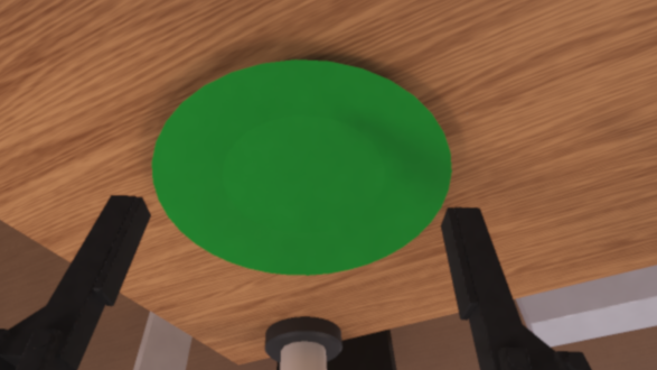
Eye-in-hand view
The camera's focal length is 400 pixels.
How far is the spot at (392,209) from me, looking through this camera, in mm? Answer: About 311 mm
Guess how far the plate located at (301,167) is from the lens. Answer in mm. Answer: About 284 mm
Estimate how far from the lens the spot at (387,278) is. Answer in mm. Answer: About 398 mm
